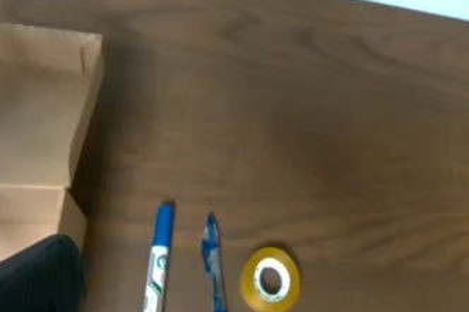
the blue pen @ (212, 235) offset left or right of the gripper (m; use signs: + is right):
-0.087
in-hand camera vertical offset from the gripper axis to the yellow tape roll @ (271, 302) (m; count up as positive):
-0.265
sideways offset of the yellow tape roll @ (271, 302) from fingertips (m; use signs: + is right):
-0.028
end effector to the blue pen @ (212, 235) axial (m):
0.277
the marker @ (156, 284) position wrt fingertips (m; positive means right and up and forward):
-0.129, -0.240, +0.226
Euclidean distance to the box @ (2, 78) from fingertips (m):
0.405
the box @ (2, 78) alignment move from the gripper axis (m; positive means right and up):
-0.264, -0.074
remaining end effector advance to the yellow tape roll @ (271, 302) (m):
0.230
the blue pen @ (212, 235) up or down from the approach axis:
down
